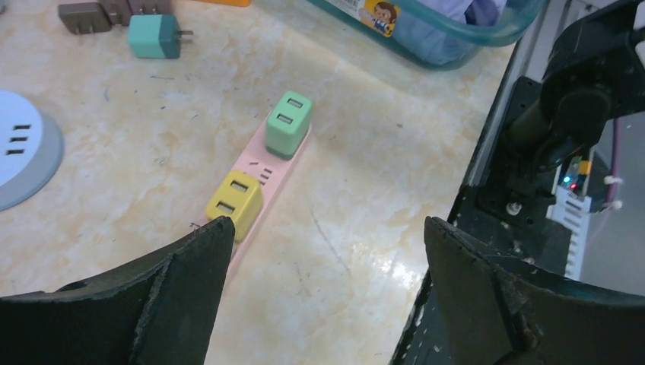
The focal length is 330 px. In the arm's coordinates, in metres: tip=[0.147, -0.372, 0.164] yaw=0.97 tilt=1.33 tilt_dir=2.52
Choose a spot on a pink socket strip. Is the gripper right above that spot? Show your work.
Pink socket strip: at (265, 166)
Spot straight below the gripper: (310, 282)
Gap right in the picture ~ -0.044 m
Gap up in the picture ~ 0.093 m
Picture right, in the arm's axes = (cos(yaw), sin(yaw)) = (cos(0.97), sin(0.97)) = (0.565, 0.825)
Picture up, in the arm's axes = (-sin(yaw), cos(yaw)) = (-0.825, 0.565)
Move = gap right * picture right + gap up * picture up = -0.044 * (0.565, 0.825) + 0.093 * (-0.825, 0.565) = (-0.102, 0.016) m
New position = tip + move = (0.147, -0.372) + (-0.102, 0.016) = (0.045, -0.356) m
Length of the move = sqrt((-0.102)**2 + 0.016**2) = 0.103 m
Lined up (within 0.02 m)? 0.103 >= 0.02, so no
